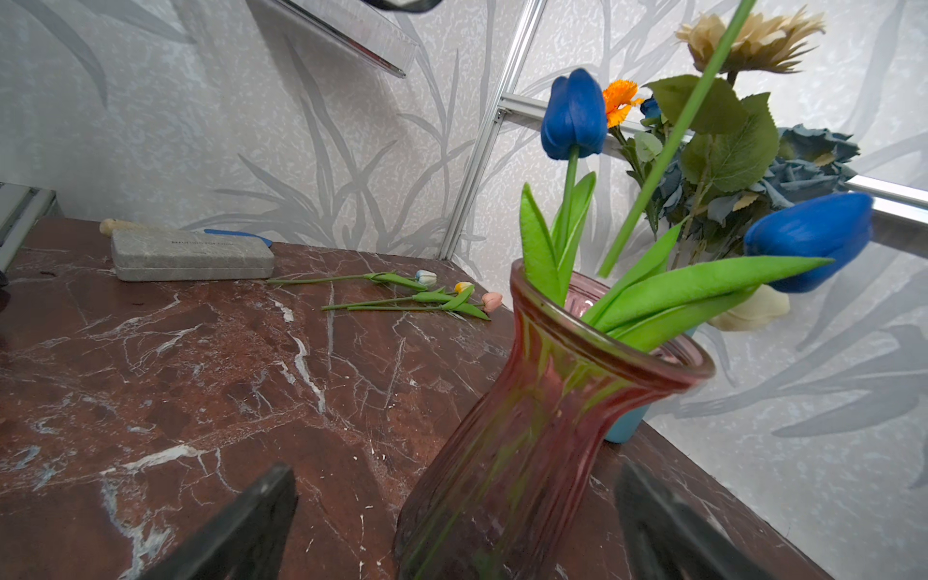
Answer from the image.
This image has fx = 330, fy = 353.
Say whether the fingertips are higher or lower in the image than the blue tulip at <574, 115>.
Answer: lower
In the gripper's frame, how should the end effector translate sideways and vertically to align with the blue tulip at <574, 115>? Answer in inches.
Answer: right 2.8 inches / up 3.5 inches
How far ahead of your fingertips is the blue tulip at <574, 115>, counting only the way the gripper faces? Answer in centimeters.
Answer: 13.9 centimeters
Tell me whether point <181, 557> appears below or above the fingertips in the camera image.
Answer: below
